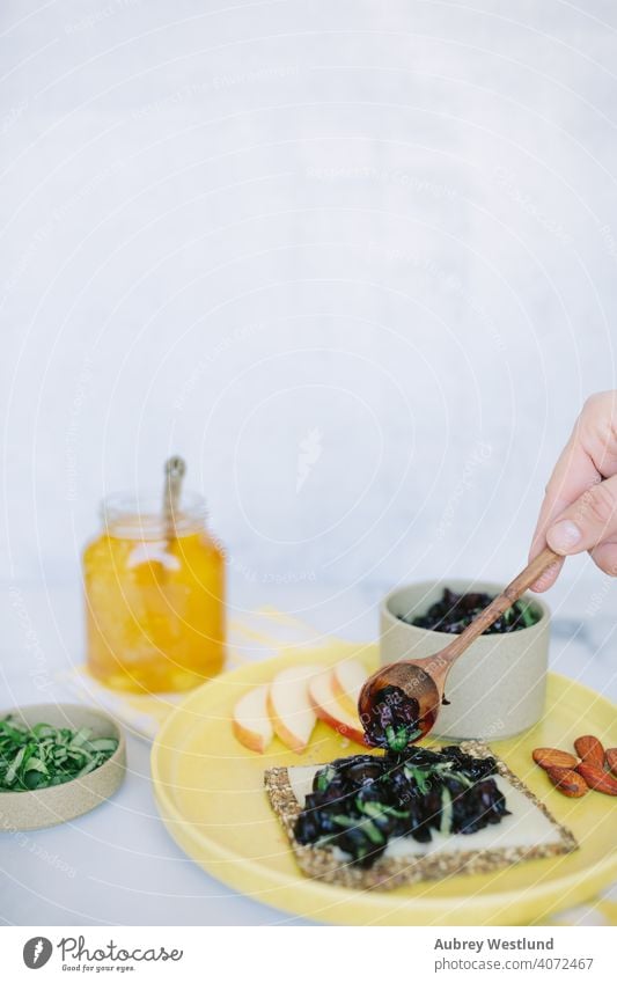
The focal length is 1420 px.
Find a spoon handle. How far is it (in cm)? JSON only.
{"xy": [500, 604], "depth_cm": 63.6}
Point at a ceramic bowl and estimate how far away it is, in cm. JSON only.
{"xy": [480, 670], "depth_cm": 63.9}
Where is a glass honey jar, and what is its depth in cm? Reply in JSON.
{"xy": [153, 596], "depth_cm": 72.6}
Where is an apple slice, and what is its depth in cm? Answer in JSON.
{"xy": [292, 706], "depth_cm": 67.0}
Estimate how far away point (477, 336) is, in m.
0.943
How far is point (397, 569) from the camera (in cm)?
98.9
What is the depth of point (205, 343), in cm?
95.7
